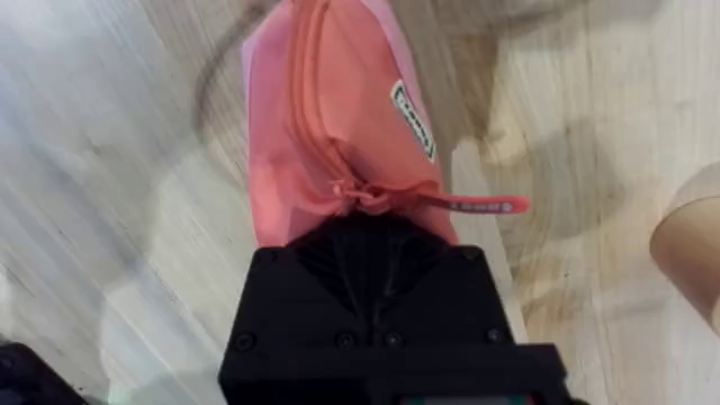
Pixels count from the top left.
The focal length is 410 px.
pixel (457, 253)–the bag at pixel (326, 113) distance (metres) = 0.076
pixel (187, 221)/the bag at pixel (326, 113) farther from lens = pixel (187, 221)
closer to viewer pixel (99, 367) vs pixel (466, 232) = pixel (466, 232)
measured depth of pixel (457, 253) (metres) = 0.154
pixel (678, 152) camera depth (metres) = 0.222
